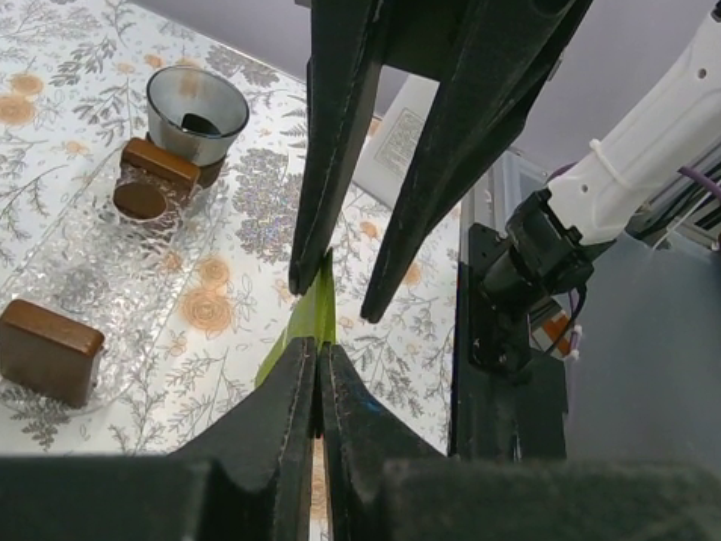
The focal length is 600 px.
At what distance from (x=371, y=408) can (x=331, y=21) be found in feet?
0.259

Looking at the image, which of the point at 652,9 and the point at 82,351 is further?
the point at 652,9

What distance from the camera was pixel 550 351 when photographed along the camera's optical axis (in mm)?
642

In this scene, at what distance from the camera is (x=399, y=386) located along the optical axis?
0.532 meters

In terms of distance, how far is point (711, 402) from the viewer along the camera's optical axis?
71.2cm

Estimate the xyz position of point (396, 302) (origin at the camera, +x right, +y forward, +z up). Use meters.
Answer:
(0.035, 0.589, -0.032)

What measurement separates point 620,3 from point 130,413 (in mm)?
684

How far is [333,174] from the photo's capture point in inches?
5.25

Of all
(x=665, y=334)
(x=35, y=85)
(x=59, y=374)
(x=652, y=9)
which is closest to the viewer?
(x=59, y=374)

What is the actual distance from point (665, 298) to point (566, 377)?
26.6cm

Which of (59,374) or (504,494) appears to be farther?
(59,374)

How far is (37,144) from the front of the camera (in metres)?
0.513

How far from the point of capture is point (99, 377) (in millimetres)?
417

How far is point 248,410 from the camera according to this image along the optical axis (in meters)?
0.095

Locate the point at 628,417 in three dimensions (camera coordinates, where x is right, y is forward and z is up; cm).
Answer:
(28.2, 63.8, -15.6)

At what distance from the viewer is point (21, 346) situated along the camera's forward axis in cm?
34.5

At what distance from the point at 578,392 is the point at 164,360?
1.387ft

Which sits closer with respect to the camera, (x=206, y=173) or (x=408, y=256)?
(x=408, y=256)

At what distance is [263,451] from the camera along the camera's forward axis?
0.078 metres

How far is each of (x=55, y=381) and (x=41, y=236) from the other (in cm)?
14.8

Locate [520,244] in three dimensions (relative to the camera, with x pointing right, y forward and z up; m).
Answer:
(0.151, 0.572, 0.025)

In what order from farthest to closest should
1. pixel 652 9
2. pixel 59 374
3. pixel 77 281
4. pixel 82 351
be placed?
pixel 652 9, pixel 77 281, pixel 59 374, pixel 82 351

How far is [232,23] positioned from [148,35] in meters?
0.121
